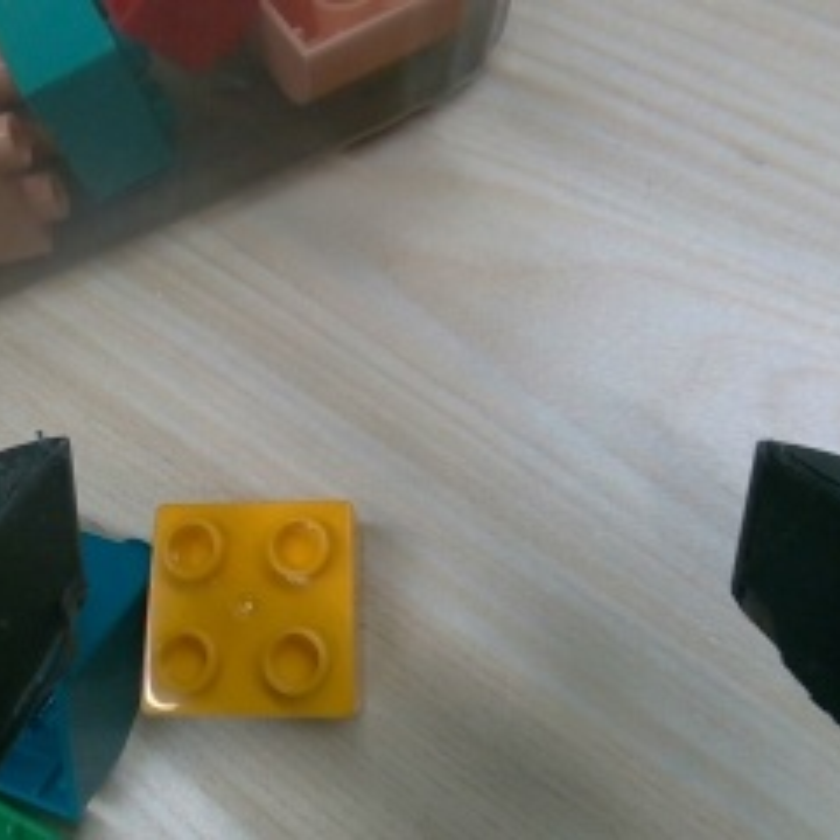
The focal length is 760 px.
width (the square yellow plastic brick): 31 mm.
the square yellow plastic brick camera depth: 111 mm.
